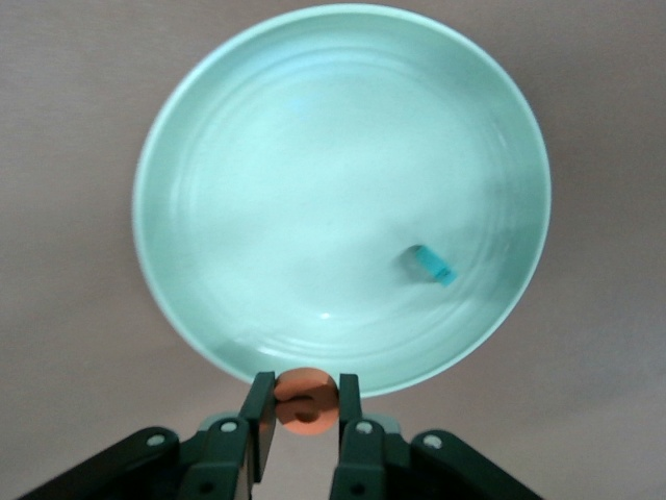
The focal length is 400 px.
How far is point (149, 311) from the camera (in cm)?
23.0
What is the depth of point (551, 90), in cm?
19.8
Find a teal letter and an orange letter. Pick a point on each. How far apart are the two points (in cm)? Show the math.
Teal letter: at (432, 266), depth ≈ 21.5 cm
Orange letter: at (304, 401), depth ≈ 14.4 cm
Difference in the image plane ≈ 7.8 cm
Depth difference = 21.5 - 14.4 = 7.1 cm
Straight-line distance = sqrt(difference in the image plane^2 + depth difference^2) = sqrt(7.8^2 + 7.1^2) = 10.5 cm
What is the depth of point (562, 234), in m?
0.232
